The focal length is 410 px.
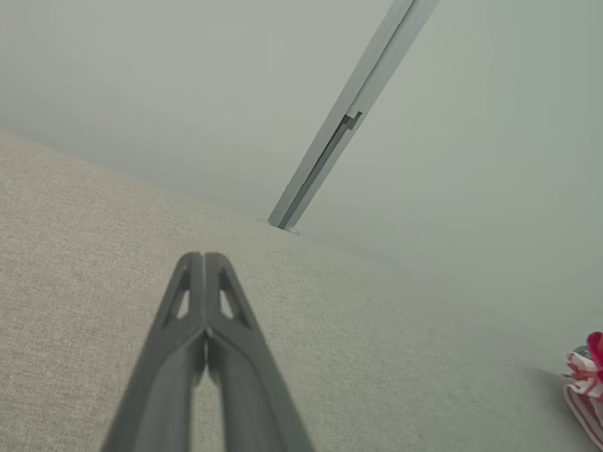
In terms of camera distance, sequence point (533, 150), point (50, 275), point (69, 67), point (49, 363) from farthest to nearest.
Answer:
1. point (533, 150)
2. point (69, 67)
3. point (50, 275)
4. point (49, 363)

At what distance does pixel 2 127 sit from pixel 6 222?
0.503 m

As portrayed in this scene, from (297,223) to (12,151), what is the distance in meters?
0.603

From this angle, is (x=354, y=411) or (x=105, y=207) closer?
(x=354, y=411)

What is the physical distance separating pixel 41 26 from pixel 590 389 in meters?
0.851

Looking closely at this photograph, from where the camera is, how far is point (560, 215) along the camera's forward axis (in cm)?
101.1

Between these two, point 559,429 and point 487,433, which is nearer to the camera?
point 487,433

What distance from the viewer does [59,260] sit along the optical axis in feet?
0.853

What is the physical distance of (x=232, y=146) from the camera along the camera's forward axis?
0.758 m

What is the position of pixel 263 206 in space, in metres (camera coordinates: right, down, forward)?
(-0.077, -0.041, 0.840)

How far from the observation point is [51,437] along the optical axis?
0.556 feet

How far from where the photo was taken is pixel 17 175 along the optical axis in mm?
323

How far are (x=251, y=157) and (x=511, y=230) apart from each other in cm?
61.2

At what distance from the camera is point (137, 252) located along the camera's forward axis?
313mm

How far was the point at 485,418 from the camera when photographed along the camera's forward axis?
38.2 centimetres

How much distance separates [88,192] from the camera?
36.0 cm

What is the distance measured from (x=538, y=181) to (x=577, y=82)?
0.200 meters

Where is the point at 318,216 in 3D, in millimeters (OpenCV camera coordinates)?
(35, -21, 896)

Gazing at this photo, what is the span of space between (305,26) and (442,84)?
281 mm

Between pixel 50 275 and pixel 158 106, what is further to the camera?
pixel 158 106

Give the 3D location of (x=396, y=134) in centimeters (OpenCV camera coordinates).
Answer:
(17.8, -17.5, 83.7)

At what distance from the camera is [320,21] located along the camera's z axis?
692 mm

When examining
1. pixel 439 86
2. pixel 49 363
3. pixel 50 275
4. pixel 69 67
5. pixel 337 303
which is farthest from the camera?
pixel 439 86
